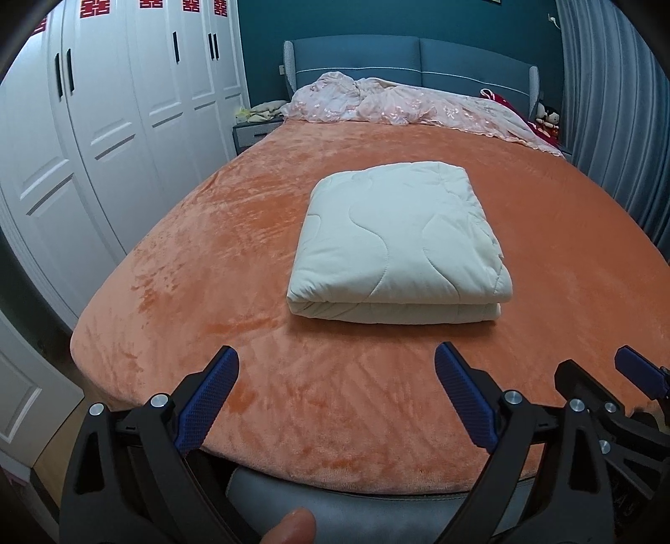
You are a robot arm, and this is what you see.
The folded cream quilt located at (398, 247) has a depth from the camera of 26.7 cm.
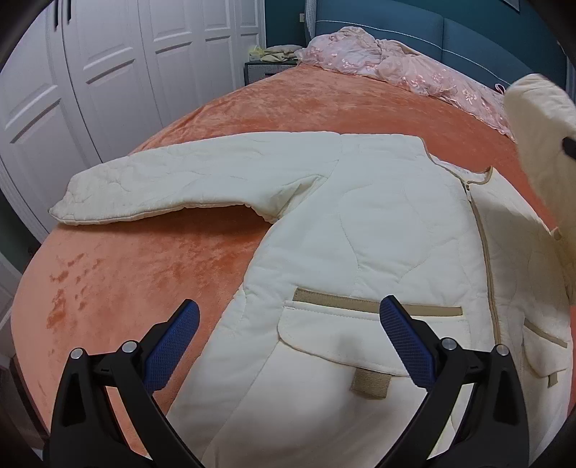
The cream quilted jacket located at (377, 222) has a depth from the camera of 20.9 cm.
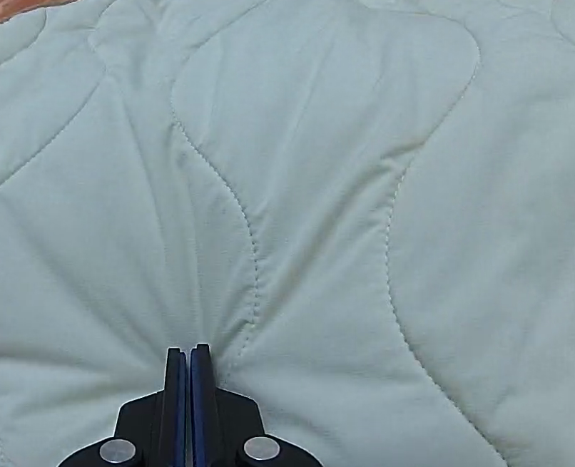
The spot at pixel (92, 168) has a depth from the camera of 13.2 cm.
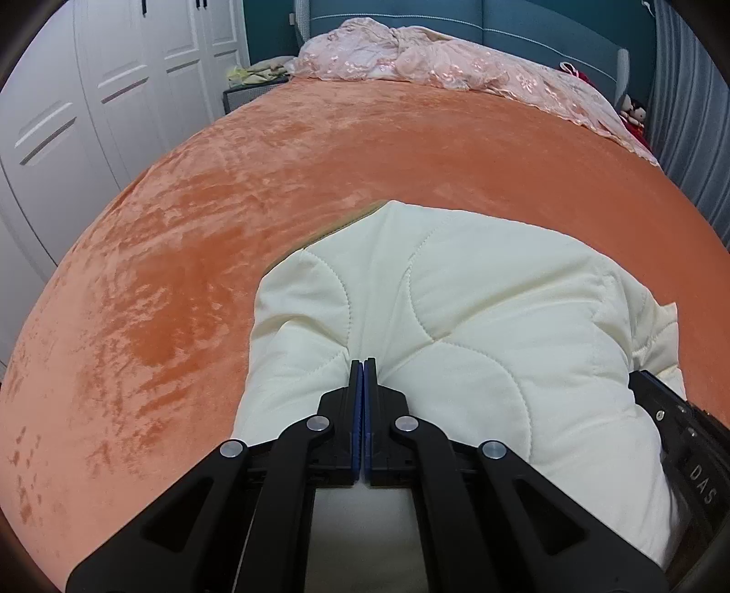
The orange bed located at (183, 256) has a depth from the camera of 21.8 cm.
